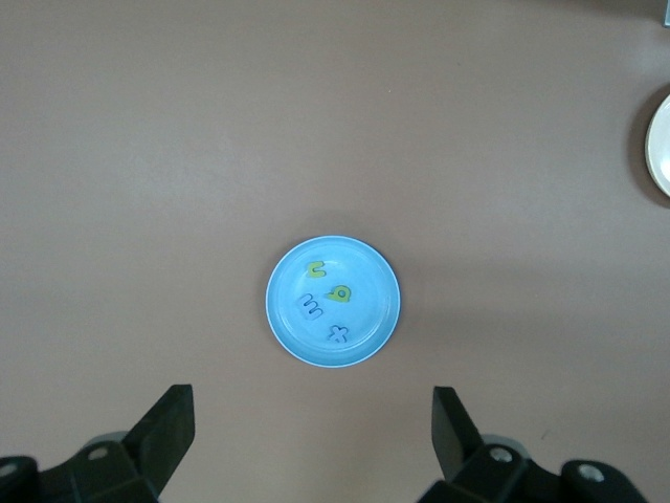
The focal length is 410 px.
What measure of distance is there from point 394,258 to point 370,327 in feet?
0.371

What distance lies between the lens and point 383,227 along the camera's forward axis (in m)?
0.622

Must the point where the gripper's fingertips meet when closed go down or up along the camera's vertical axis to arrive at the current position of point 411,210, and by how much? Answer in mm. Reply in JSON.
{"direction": "up", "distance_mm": 132}

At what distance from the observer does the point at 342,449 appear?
0.653m

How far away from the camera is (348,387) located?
2.110ft

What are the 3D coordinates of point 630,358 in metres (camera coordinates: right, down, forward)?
(0.477, 0.168, 0.656)

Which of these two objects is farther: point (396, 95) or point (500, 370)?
point (500, 370)

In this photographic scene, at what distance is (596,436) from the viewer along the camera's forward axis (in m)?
0.666

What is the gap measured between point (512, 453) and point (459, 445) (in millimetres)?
16

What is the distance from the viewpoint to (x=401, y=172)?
2.015ft

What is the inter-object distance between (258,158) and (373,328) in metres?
0.311

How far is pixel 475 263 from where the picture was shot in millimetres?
631

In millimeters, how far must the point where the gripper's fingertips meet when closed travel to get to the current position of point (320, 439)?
539

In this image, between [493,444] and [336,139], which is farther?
[336,139]

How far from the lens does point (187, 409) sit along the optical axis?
14.8cm

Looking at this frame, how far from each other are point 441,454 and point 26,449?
76.6 cm

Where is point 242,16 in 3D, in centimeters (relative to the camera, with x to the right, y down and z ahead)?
(-13.9, -34.8, 58.5)

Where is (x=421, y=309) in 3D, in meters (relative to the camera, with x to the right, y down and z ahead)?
(0.130, 0.084, 0.635)

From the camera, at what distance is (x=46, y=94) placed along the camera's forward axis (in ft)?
1.923

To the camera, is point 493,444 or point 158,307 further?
point 158,307

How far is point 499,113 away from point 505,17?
0.140m

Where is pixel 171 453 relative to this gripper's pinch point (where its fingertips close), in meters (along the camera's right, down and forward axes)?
(-0.045, 0.002, -0.032)

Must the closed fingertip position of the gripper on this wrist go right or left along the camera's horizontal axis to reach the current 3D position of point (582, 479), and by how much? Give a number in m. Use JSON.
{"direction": "right", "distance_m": 0.067}

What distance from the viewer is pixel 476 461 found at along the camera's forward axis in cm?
10.3

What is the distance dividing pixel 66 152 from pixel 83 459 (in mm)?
631
